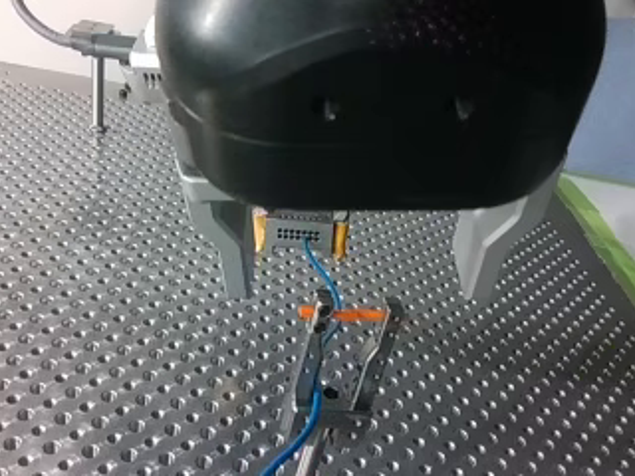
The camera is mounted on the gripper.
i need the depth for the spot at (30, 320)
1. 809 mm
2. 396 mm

2. 396 mm

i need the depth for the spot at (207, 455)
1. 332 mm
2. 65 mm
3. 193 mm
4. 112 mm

1. 332 mm

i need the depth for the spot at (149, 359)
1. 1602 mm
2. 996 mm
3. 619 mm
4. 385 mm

4. 385 mm

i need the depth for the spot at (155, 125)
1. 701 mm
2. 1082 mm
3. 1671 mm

1. 701 mm

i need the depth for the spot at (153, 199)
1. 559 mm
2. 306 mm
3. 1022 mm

1. 559 mm

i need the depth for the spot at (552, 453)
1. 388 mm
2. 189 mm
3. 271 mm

1. 388 mm

